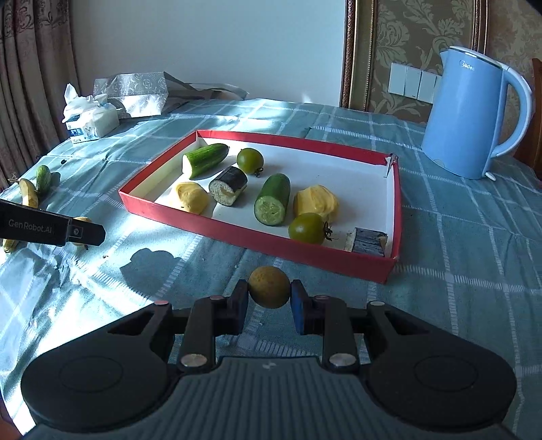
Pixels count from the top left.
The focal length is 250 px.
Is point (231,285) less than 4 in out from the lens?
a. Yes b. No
b. No
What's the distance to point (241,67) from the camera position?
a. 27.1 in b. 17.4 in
a. 27.1 in
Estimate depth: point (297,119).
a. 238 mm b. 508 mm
b. 508 mm
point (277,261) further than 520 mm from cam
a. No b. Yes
a. No
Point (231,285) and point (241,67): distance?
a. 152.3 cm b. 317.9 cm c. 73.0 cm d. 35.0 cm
c. 73.0 cm
